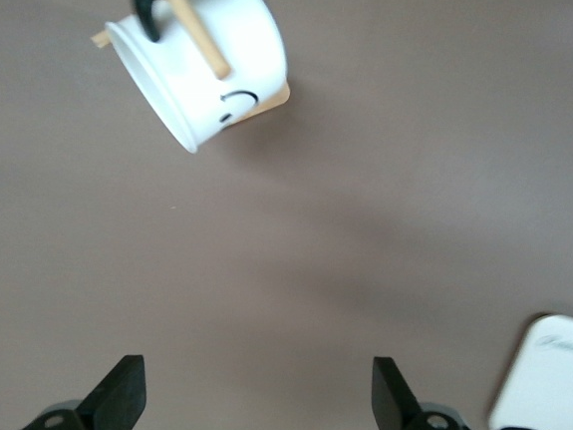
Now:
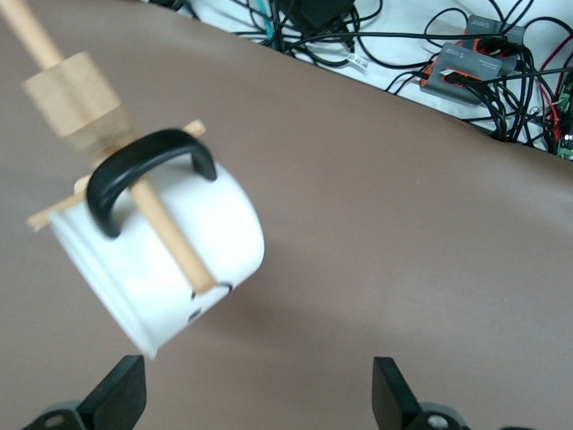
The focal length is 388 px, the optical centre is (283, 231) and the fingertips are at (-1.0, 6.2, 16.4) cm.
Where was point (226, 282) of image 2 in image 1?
[251, 92]
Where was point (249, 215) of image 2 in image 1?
[271, 30]
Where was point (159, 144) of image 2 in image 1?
out of view
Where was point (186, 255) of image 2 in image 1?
[209, 47]
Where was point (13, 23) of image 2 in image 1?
out of view
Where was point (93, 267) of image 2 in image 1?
[144, 66]
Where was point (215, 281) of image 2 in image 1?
[232, 71]
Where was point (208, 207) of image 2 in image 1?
[235, 19]
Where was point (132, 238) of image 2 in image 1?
[171, 43]
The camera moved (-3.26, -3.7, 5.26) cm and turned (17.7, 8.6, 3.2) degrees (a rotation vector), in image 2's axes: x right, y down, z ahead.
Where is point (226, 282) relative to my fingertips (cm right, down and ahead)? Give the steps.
Match in image 1: (251, 92)
Lens distortion: small
Without the rotation = (251, 92) rotated by (-17.7, -8.6, -3.2) degrees = (190, 219)
Disparity in y = 219 - 282 = -63 px
Pixels from centre = 219 - 231 = -12 px
Depth = (focal length * move down - pixels from centre * move ahead) / disparity = (388 * (-3.7) - (-12) * 5.26) / (-63) = (-1435.6 - (-63.12)) / (-63) = -1372.48 / (-63) = 21.8 cm
Right of the camera = (x - centre x) * depth / focal length = (226 - 283) * 21.8 / 388 = -3.2 cm
Down from the camera = (y - centre y) * depth / focal length = (282 - 231) * 21.8 / 388 = 2.9 cm
Offset = (right, down, depth) - fingertips = (-3.2, 2.9, 21.8) - (-1.0, 6.2, 16.4) = (-2.2, -3.3, 5.4) cm
Between the fingers? no
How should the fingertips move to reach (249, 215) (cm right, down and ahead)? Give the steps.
Match in image 1: (271, 30)
Lens distortion: small
Without the rotation = (271, 30) rotated by (-17.7, -8.6, -3.2) degrees = (209, 165)
Disparity in y = 165 - 215 = -50 px
Pixels from centre = 165 - 231 = -66 px
Depth = (focal length * move down - pixels from centre * move ahead) / disparity = (388 * (-3.7) - (-66) * 5.26) / (-50) = (-1435.6 - (-347.16)) / (-50) = -1088.44 / (-50) = 21.8 cm
Right of the camera = (x - centre x) * depth / focal length = (249 - 283) * 21.8 / 388 = -1.9 cm
Down from the camera = (y - centre y) * depth / focal length = (215 - 231) * 21.8 / 388 = -0.9 cm
Offset = (right, down, depth) - fingertips = (-1.9, -0.9, 21.8) - (-1.0, 6.2, 16.4) = (-0.9, -7.1, 5.4) cm
Between the fingers? no
